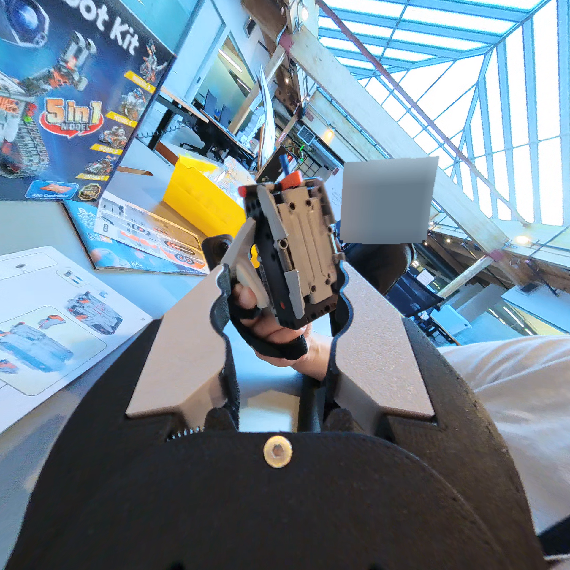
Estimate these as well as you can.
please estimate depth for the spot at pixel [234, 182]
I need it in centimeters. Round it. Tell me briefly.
Close to 59 cm.
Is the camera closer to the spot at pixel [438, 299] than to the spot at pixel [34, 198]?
no
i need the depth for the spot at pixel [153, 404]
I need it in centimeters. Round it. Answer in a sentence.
It's roughly 6 cm from the lens.
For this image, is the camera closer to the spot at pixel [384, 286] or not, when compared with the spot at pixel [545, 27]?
yes
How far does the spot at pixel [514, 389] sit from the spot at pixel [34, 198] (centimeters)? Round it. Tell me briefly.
About 60 cm.
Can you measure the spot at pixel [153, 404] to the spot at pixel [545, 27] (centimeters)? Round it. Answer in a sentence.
My estimate is 707 cm.
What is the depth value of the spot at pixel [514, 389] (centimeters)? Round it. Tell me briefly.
Estimated at 29 cm.
